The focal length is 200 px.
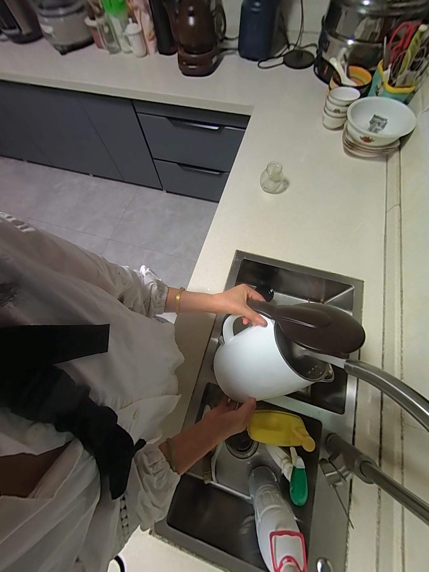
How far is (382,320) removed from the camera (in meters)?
0.574

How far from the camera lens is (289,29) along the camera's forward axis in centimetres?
102.9

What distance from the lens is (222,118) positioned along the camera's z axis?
1.023 meters

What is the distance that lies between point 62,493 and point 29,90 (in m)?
1.814

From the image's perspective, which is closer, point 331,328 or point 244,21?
point 331,328

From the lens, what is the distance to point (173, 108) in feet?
3.402

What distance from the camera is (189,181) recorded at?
1.524m

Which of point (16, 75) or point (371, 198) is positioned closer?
point (371, 198)

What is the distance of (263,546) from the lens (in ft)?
1.319

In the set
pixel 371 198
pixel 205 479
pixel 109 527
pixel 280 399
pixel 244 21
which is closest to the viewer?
pixel 109 527

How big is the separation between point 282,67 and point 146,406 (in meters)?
1.569

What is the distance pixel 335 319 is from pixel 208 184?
142.7 cm

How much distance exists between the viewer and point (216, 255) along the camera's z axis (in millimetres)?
663

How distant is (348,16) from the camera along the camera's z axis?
2.594 ft

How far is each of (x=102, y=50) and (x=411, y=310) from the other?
1.874 metres

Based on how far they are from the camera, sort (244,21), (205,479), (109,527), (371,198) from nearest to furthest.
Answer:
1. (109,527)
2. (205,479)
3. (371,198)
4. (244,21)

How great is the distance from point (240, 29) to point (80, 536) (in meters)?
1.816

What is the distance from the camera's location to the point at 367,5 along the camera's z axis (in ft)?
2.458

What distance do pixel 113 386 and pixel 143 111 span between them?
1.427 metres

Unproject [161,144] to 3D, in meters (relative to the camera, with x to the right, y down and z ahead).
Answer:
(-0.356, -0.943, 1.314)

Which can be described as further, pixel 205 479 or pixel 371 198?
pixel 371 198

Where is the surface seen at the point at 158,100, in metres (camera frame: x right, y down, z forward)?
(-0.287, -0.948, 1.004)

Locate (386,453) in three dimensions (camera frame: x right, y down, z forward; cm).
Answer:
(39.3, 38.3, 45.0)
